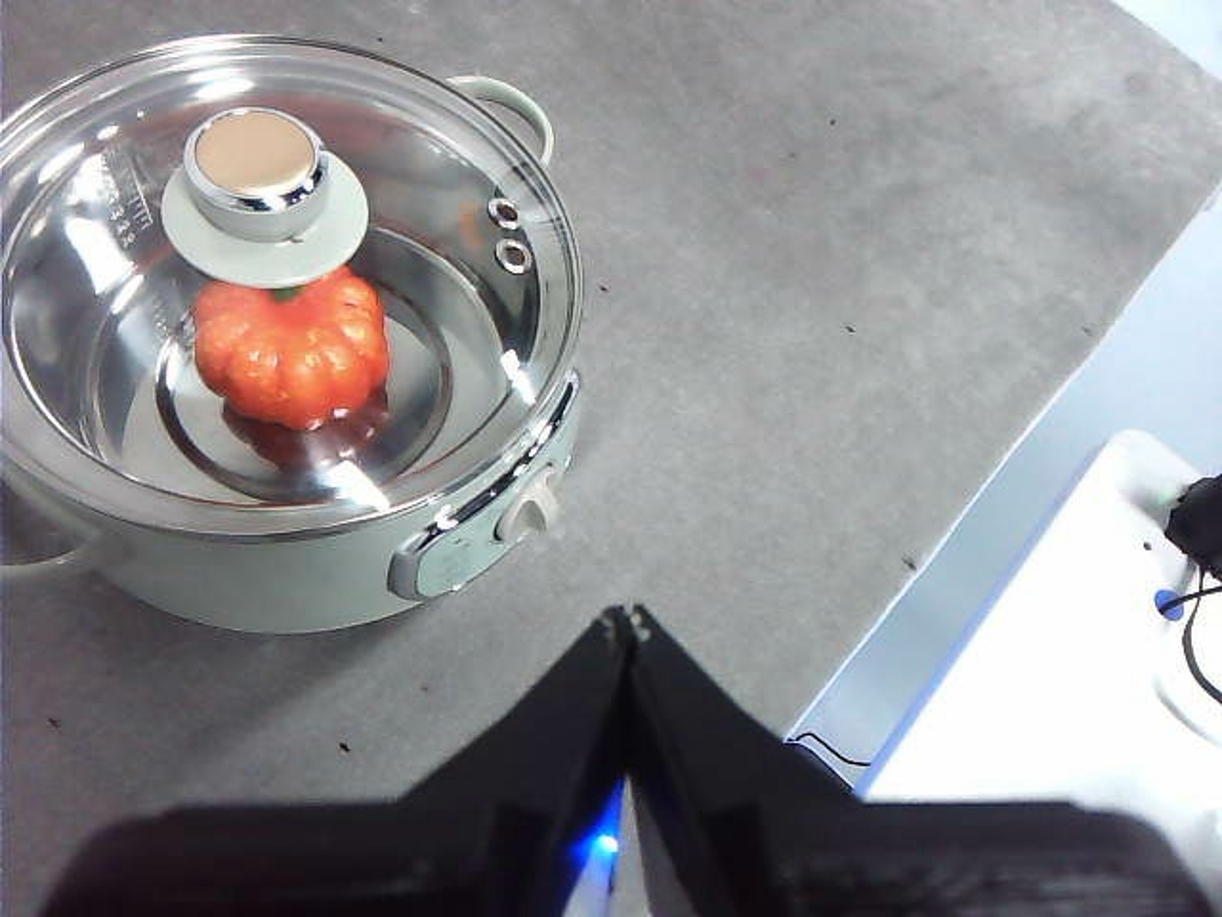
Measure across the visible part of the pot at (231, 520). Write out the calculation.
Real span ≈ 26.6 cm
Opposite edges: (289, 38), (293, 630)
Span in the image = √((293 − 289)² + (630 − 38)²) = 592 px
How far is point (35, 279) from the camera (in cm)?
34.6
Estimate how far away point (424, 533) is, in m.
0.345
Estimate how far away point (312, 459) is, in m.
0.422
